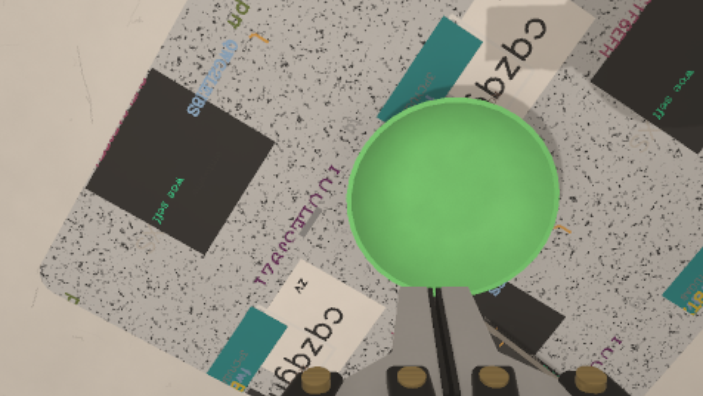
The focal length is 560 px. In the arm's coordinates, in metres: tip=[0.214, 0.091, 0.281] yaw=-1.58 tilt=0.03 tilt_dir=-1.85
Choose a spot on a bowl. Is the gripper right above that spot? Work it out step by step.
Bowl: pixel (452, 195)
Where the gripper would land: (390, 95)
Gap right in the picture ≈ 0.040 m
Gap up in the picture ≈ -0.067 m
Picture right, in the arm's axes = (cos(yaw), sin(yaw)) = (cos(-1.58), sin(-1.58)) = (-0.009, -1.000)
Picture up, in the arm's axes = (-sin(yaw), cos(yaw)) = (1.000, -0.009)
Move = gap right · picture right + gap up · picture up = 0.040 · (-0.009, -1.000) + (-0.067) · (1.000, -0.009) = (-0.067, -0.039) m
New position = tip + move = (0.214, 0.091) + (-0.067, -0.039) = (0.147, 0.052) m
Distance to move = √((-0.067)² + (-0.039)²) = 0.078 m
Lined up (within 0.02 m)? 0.078 ≥ 0.02, so no
